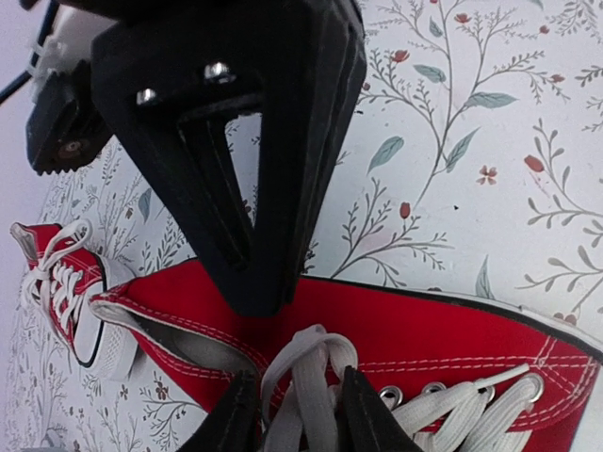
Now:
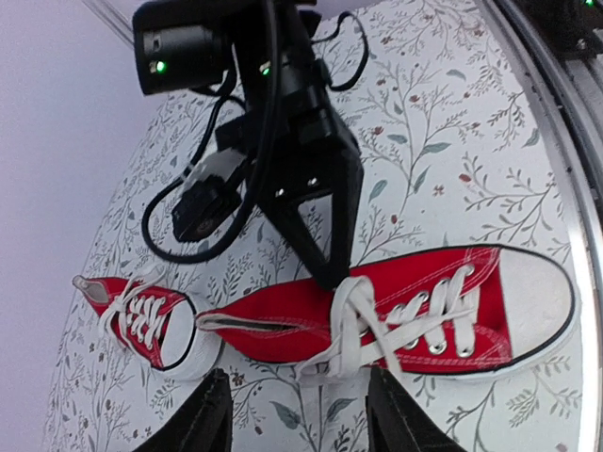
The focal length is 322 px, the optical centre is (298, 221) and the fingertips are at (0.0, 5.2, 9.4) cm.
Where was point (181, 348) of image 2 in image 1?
[89, 348]
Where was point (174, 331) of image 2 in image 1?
[84, 324]
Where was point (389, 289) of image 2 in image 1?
[377, 350]
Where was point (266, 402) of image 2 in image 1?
[189, 432]
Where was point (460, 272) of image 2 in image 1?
[518, 392]
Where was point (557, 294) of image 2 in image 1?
out of view
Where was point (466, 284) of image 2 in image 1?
[517, 422]
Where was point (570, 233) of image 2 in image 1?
out of view
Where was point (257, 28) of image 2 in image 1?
out of view
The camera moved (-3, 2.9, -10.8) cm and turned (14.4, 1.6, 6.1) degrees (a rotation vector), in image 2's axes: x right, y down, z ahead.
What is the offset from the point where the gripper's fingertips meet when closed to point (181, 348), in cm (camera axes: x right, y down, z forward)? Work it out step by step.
Match in image 1: (89, 348)
Lens distortion: too large to triangulate
Depth by eye ≈ 24.3 cm
Right of the camera ≈ -9.8 cm
Down from the camera ≈ 10.7 cm
From the fingertips = (right, down, depth) - fingertips = (-9.8, 10.7, 24.3) - (0.0, 5.2, 9.4) = (-9.8, 5.5, 14.9) cm
Between the fingers? no
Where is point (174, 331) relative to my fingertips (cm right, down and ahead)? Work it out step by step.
Match in image 1: (84, 324)
Lens distortion: too large to triangulate
Depth by eye ≈ 25.6 cm
Right of the camera ≈ -10.8 cm
Down from the camera ≈ 9.7 cm
From the fingertips = (right, down, depth) - fingertips = (-10.8, 9.7, 25.6) - (0.0, 5.2, 9.4) = (-10.8, 4.5, 16.2) cm
Between the fingers? no
